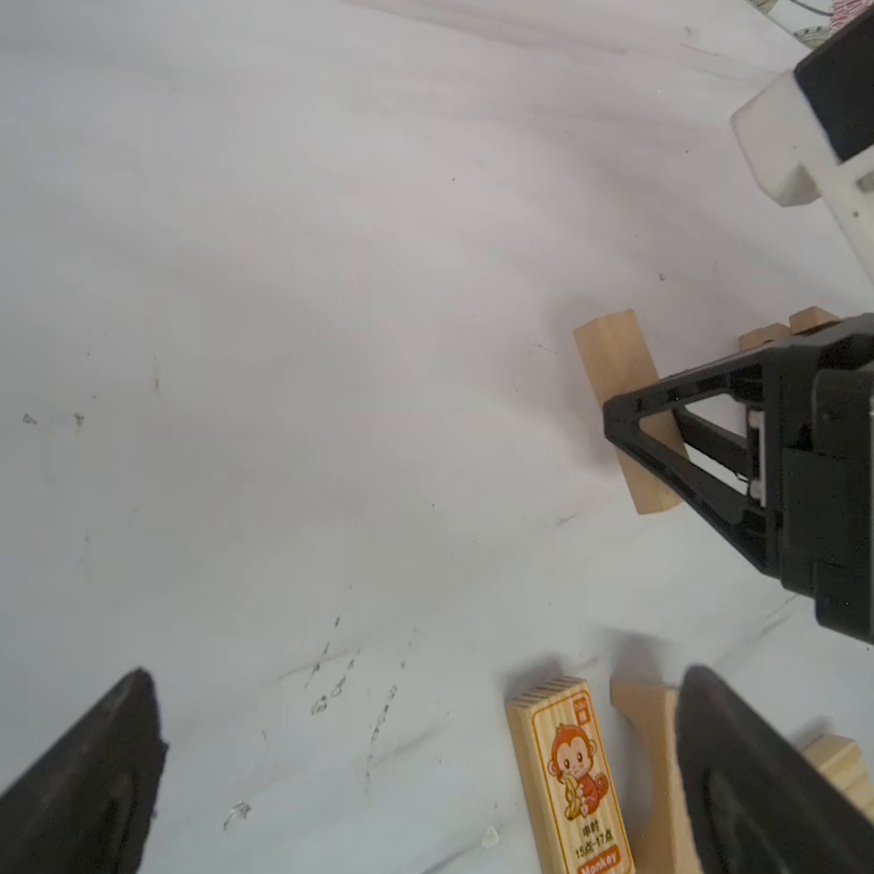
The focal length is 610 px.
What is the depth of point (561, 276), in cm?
30.2
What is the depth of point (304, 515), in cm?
21.4
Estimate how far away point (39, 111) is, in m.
0.217
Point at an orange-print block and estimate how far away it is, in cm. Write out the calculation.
Position in the image: (583, 853)
Opposite edges: (528, 805), (612, 785)
Span in pixels = √((612 − 528)² + (805 − 785)²) = 86 px
Real span ≈ 3.1 cm
Depth = focal length × real span ÷ span in pixels = 610 × 3.1 ÷ 86 = 22.0 cm
